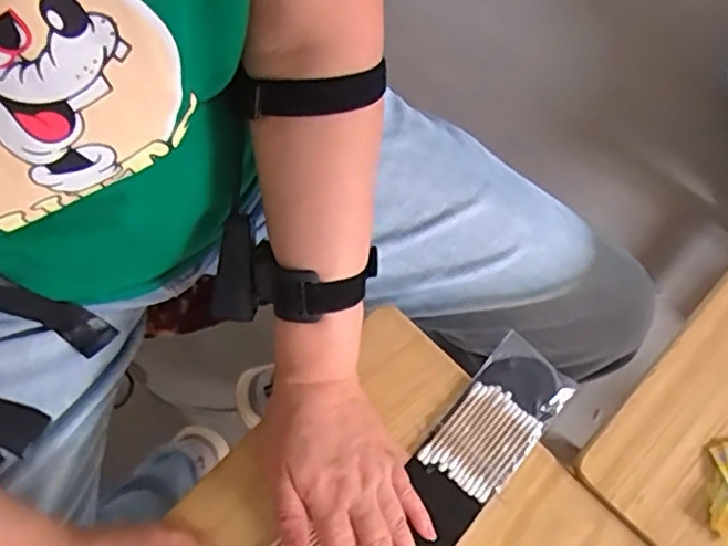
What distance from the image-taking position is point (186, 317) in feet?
2.01

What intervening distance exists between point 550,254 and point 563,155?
71.6 cm

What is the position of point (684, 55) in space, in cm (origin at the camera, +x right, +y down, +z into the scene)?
(61.8, -42.0, 131.7)

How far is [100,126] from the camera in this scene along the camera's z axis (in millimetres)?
319

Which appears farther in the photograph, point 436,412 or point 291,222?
point 436,412

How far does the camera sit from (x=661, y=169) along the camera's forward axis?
1.21 m

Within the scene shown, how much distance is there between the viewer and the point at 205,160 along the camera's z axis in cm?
43.7

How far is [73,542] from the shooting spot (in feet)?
1.32

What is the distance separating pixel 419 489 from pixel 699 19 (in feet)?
4.08

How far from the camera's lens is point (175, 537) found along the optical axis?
427mm

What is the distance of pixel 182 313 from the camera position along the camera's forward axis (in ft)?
1.99

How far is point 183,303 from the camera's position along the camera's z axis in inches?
23.79

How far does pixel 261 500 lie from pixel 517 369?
0.682 feet

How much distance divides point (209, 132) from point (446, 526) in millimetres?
310

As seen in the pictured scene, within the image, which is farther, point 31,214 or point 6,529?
point 6,529

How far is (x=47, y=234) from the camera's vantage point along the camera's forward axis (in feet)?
1.28

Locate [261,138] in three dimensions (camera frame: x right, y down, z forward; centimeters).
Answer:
(-6.2, -8.2, 41.5)

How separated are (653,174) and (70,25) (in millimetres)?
1129

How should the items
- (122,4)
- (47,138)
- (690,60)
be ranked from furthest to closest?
1. (690,60)
2. (47,138)
3. (122,4)

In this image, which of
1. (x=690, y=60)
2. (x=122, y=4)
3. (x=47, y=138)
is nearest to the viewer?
(x=122, y=4)

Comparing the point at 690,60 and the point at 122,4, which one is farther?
the point at 690,60

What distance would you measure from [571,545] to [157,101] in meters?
0.40

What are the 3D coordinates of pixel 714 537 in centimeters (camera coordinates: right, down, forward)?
(24.2, 18.3, 47.1)
